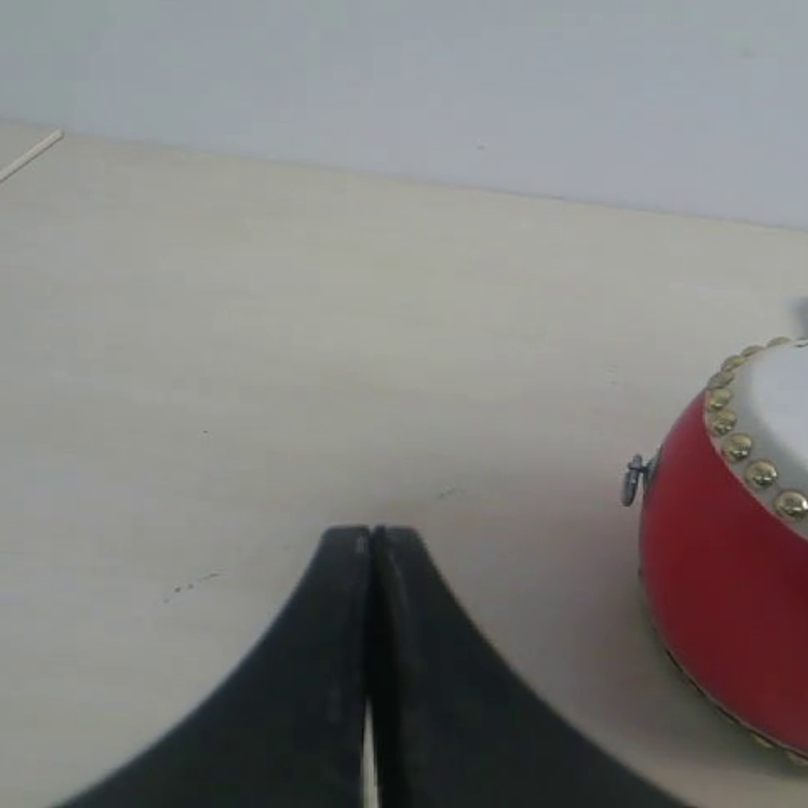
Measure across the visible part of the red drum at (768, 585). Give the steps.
Physical size ≈ 13.1 cm
Endpoints: (768, 345), (768, 744)
Apparent size = 744 - 345 = 399 px
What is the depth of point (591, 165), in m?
0.669
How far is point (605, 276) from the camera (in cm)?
55.6
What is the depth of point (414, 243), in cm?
58.1
